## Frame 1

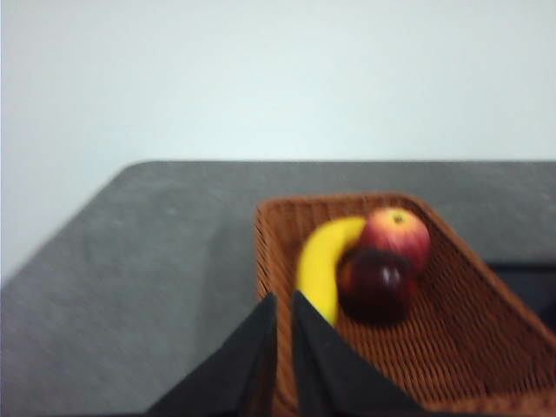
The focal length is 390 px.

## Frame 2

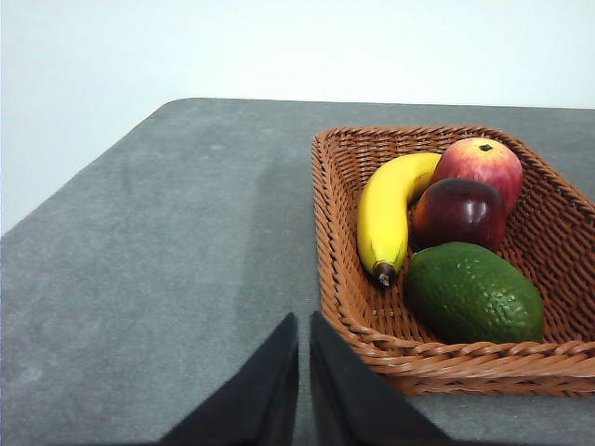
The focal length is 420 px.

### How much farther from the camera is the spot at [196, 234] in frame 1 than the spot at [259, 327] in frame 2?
235mm

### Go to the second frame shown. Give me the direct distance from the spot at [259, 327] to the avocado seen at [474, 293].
136mm

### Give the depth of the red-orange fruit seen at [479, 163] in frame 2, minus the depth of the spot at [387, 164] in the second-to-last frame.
-413mm

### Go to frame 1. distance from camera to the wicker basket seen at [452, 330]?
339mm

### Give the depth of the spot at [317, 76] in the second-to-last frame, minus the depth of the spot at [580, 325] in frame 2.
421mm

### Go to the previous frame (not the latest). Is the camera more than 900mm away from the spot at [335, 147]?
no

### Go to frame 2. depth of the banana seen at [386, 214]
309mm

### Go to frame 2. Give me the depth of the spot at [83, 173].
478mm

